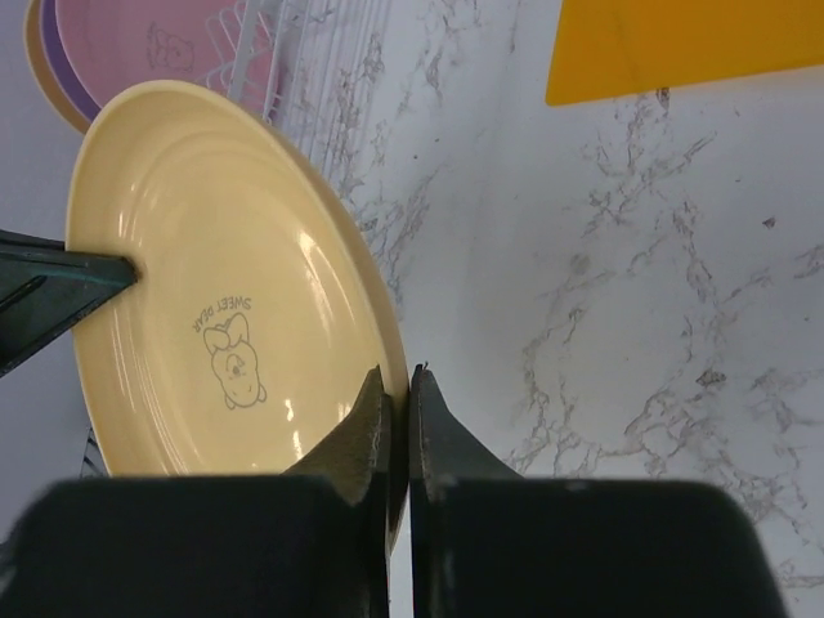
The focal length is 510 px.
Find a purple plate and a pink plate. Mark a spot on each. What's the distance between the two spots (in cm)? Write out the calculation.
Purple plate: pixel (56, 54), depth ≈ 44.8 cm
Pink plate: pixel (121, 44), depth ≈ 44.4 cm
Gap across the image ≈ 6.2 cm
Depth gap = 44.8 - 44.4 = 0.4 cm
Straight-line distance = sqrt(gap across the image^2 + depth gap^2) = sqrt(6.2^2 + 0.4^2) = 6.2 cm
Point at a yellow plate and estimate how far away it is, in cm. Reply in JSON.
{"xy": [44, 77], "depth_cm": 48.9}
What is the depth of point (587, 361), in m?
0.295
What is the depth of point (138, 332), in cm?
23.6
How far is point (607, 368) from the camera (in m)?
0.287
